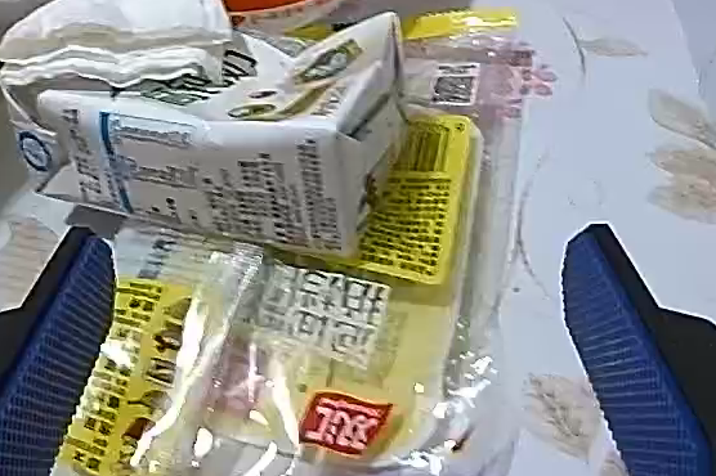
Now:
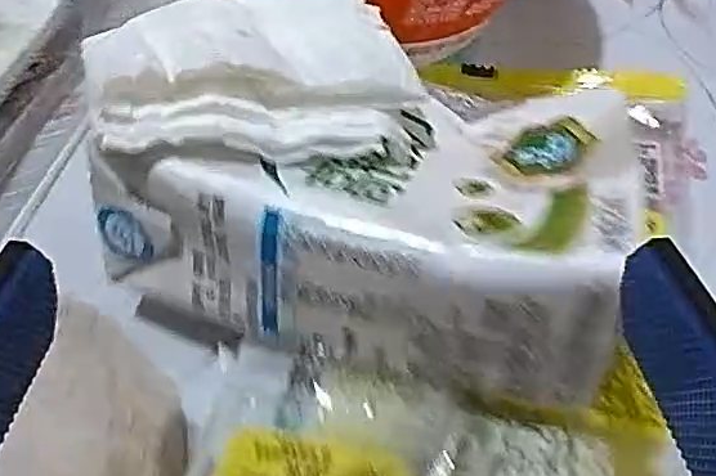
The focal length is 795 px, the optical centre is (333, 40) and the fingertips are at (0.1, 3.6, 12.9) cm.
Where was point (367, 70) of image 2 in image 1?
[183, 19]
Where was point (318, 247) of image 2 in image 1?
[132, 134]
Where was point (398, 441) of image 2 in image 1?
[211, 281]
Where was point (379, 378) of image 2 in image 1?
[203, 238]
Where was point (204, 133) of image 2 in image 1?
[66, 70]
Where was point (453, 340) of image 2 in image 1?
[232, 197]
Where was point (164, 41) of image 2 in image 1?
[49, 16]
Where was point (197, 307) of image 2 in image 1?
[88, 200]
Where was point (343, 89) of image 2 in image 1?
[164, 34]
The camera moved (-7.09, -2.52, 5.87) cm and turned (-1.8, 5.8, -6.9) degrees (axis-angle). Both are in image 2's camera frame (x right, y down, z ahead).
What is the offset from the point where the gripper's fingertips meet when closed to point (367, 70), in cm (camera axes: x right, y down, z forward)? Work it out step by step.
Match in image 1: (183, 19)
Lens distortion: small
Without the rotation = (183, 19) rotated by (1.8, -5.8, 6.9) degrees = (103, -30)
Parallax in x = 103 − 367 = -264 px
Pixels from centre = 103 − 333 = -230 px
Depth = (focal length × move right − pixels from centre × move ahead) / parallax = (795 × (-7.09) − (-230) × 5.87) / (-264) = (-5636.55 − (-1350.1)) / (-264) = -4286.45 / (-264) = 16.2 cm
Right of the camera = (x − centre x) × depth / focal length = (367 − 333) × 16.2 / 795 = 0.7 cm
Down from the camera = (y − centre y) × depth / focal length = (70 − 40) × 16.2 / 795 = 0.6 cm
Offset = (right, down, depth) − fingertips = (0.7, 0.6, 16.2) − (0.1, 3.6, 12.9) = (0.6, -3.0, 3.3) cm
Between the fingers? no
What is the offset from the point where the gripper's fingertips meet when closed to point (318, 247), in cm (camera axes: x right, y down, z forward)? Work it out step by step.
Match in image 1: (132, 134)
Lens distortion: small
Without the rotation = (132, 134) rotated by (1.8, -5.8, 6.9) degrees = (36, 81)
Parallax in x = 36 − 318 = -282 px
Pixels from centre = 36 − 333 = -297 px
Depth = (focal length × move right − pixels from centre × move ahead) / parallax = (795 × (-7.09) − (-297) × 5.87) / (-282) = (-5636.55 − (-1743.39)) / (-282) = -3893.16 / (-282) = 13.8 cm
Right of the camera = (x − centre x) × depth / focal length = (318 − 333) × 13.8 / 795 = -0.3 cm
Down from the camera = (y − centre y) × depth / focal length = (247 − 40) × 13.8 / 795 = 3.6 cm
Offset = (right, down, depth) − fingertips = (-0.3, 3.6, 13.8) − (0.1, 3.6, 12.9) = (-0.4, 0.0, 0.9) cm
Between the fingers? maybe
